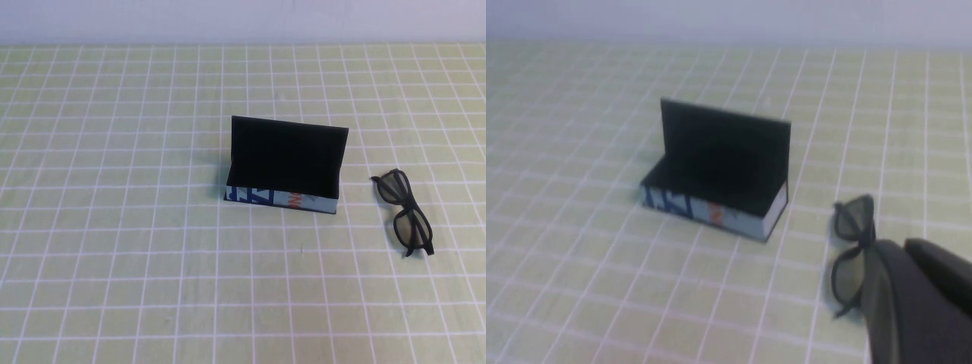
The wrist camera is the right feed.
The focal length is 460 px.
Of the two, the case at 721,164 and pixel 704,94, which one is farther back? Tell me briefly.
That would be pixel 704,94.
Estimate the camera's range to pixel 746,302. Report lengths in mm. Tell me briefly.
Depth: 444 mm.
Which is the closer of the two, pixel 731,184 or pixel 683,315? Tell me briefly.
Pixel 683,315, I think.
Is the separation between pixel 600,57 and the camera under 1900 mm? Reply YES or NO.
YES.
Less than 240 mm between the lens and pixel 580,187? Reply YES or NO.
NO.
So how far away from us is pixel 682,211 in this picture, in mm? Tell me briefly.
Pixel 682,211 sits about 529 mm away.
